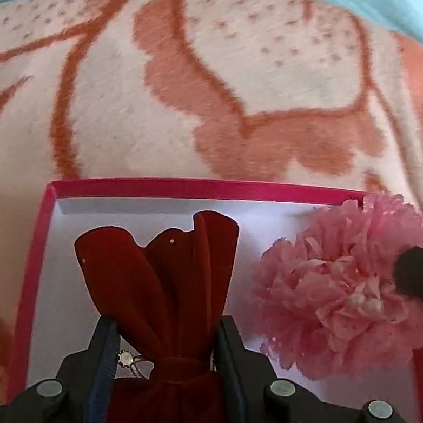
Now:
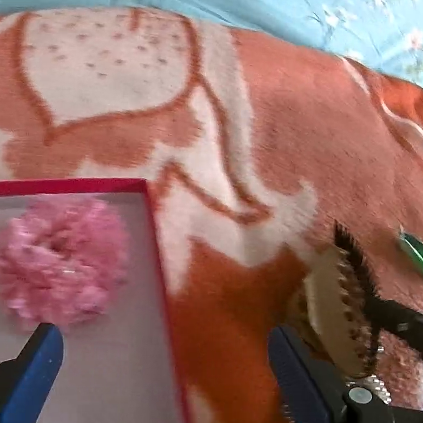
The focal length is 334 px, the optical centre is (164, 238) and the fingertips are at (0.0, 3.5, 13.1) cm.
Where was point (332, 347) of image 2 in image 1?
out of view
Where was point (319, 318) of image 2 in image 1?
out of view
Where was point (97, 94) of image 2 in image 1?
[281, 84]
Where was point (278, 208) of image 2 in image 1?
out of view
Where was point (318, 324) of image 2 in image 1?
out of view
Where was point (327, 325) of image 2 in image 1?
out of view
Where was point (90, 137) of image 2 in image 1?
[289, 134]
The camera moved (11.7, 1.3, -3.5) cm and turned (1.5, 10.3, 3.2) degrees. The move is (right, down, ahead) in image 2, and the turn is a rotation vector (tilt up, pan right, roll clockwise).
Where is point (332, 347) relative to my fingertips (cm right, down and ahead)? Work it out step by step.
In image 1: out of view, so can't triangulate
Estimated depth ≈ 20.8 cm
Right of the camera ≈ 12.0 cm
Down from the camera ≈ 7.8 cm
From the fingertips = (right, down, depth) - fingertips = (12.0, 7.8, 20.8) - (0.0, 3.5, 13.1) = (12.0, 4.3, 7.7) cm
Is that point where the fingertips would close? no
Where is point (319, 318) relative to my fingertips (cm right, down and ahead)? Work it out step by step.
In image 1: out of view, so can't triangulate
Estimated depth ≈ 22.1 cm
Right of the camera ≈ 11.4 cm
Down from the camera ≈ 5.8 cm
From the fingertips = (right, down, depth) - fingertips = (11.4, 5.8, 22.1) - (0.0, 3.5, 13.1) = (11.4, 2.3, 9.0) cm
Is that point where the fingertips would close? no
